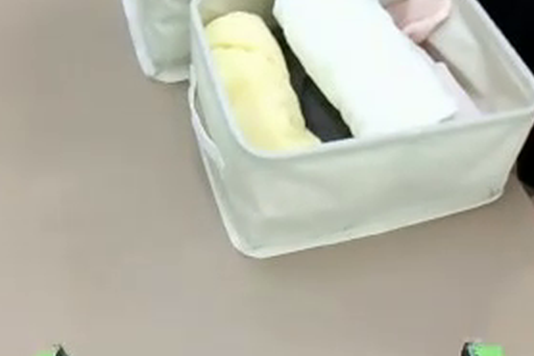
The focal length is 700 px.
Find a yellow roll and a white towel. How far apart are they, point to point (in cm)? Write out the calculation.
Yellow roll: at (246, 54), depth ≈ 63.4 cm
White towel: at (365, 66), depth ≈ 59.0 cm
Difference in the image plane ≈ 10.5 cm
Depth difference = 63.4 - 59.0 = 4.4 cm
Distance = sqrt(difference in the image plane^2 + depth difference^2) = sqrt(10.5^2 + 4.4^2) = 11.4 cm
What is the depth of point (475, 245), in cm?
64.9
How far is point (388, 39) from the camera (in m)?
0.603
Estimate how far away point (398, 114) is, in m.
0.562
